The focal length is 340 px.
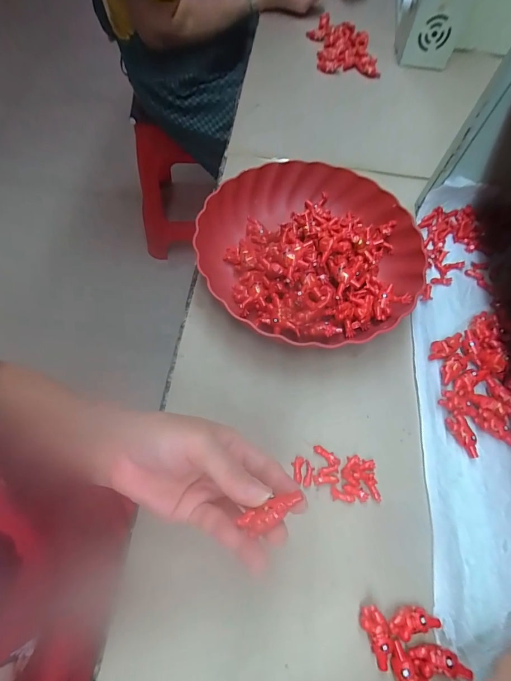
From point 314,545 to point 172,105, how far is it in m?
0.892

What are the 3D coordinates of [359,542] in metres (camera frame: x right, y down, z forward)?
(0.089, 0.172, 0.291)

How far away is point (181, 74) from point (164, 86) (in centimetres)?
5.3

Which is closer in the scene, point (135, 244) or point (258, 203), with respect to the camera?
point (258, 203)

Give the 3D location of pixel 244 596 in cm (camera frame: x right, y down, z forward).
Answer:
(-0.9, 20.8, 27.6)

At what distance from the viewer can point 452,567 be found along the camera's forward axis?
28.0 centimetres

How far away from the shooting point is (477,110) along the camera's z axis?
0.335 metres

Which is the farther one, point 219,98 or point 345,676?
point 219,98

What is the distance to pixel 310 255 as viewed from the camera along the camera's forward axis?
35.2cm

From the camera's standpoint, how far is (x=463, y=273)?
0.394 m

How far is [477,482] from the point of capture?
0.990 feet

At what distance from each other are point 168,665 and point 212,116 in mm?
913

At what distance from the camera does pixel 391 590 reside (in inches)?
10.86

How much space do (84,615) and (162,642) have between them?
63 millimetres

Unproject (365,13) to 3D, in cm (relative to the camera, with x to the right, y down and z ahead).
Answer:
(22.8, -67.4, 70.3)

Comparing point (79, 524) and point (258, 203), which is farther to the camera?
point (258, 203)

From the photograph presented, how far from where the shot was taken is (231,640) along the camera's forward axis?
26.3 cm

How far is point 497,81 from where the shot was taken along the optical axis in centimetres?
31.1

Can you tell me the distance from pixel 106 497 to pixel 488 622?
0.311 metres

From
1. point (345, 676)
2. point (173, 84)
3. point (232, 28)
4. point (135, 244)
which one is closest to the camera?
point (345, 676)

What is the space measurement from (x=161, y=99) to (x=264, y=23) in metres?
0.297

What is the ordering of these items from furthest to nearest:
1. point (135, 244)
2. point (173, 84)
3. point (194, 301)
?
point (135, 244)
point (173, 84)
point (194, 301)

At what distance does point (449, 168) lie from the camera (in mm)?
387
